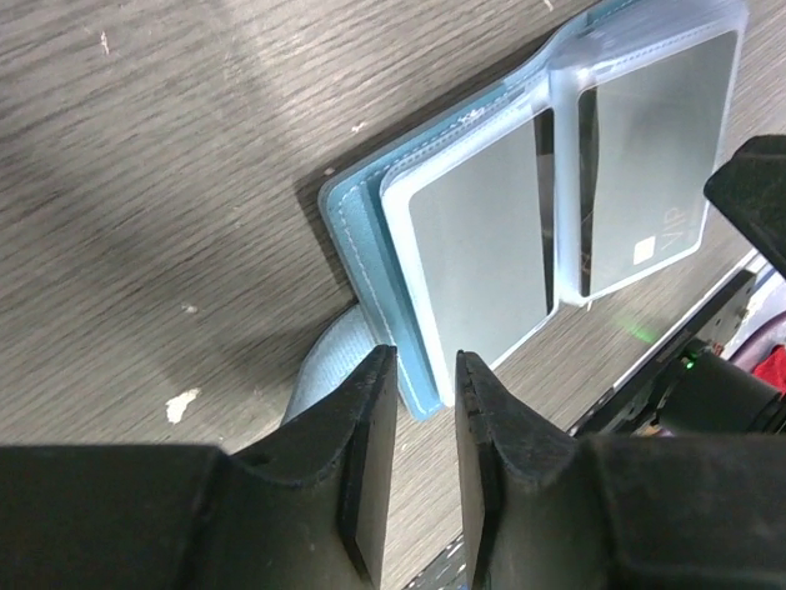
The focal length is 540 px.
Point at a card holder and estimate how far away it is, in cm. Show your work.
Pixel: (581, 143)
Opposite edges: (361, 307), (733, 70)
Span in pixels = √((733 - 361)² + (307 - 70)²) = 441 px
Actual span ≈ 13.2 cm
Depth = focal length × actual span / span in pixels = 540 × 13.2 / 441 = 16.2 cm
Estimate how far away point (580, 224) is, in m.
0.18
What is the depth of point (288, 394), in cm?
15.4
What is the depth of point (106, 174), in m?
0.10
